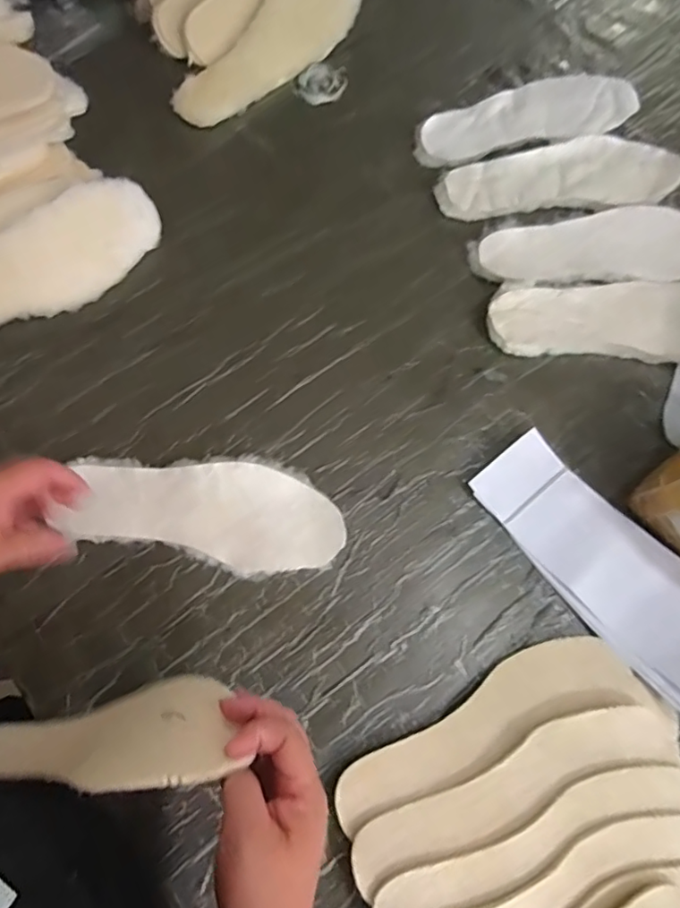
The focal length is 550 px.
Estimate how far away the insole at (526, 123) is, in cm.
67.4
